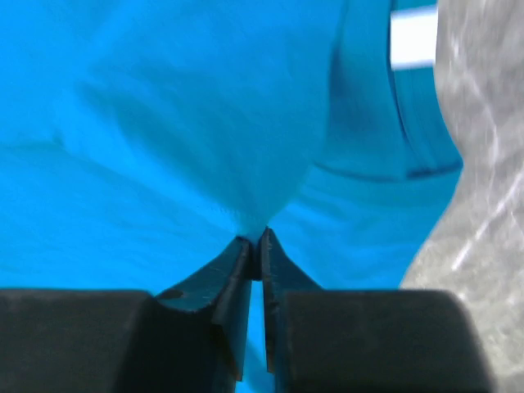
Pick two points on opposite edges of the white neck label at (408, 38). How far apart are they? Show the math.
Real size ≈ 2.5 cm
Opposite edges: (390, 38), (436, 38)
Size in pixels = 436 − 390 = 46 px
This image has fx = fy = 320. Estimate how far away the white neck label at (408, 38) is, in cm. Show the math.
Distance = focal length × real size / size in pixels = 320 × 2.5 / 46 = 17.4 cm
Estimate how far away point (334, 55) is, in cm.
19.2
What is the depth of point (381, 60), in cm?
19.0
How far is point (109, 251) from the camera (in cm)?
27.5
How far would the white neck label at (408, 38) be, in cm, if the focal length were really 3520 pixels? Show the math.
Distance = focal length × real size / size in pixels = 3520 × 2.5 / 46 = 191.3 cm
